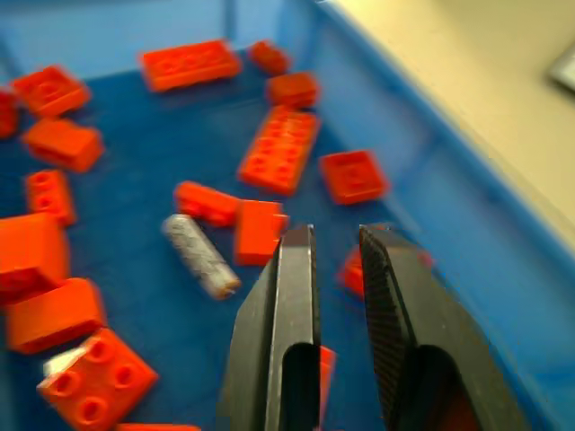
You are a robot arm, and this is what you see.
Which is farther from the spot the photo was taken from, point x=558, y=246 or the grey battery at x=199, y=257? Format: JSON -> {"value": "grey battery at x=199, y=257"}
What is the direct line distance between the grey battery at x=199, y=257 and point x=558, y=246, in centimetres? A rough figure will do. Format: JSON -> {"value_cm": 15}
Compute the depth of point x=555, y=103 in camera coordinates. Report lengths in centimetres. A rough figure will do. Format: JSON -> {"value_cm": 31}
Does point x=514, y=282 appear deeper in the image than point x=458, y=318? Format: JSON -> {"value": true}
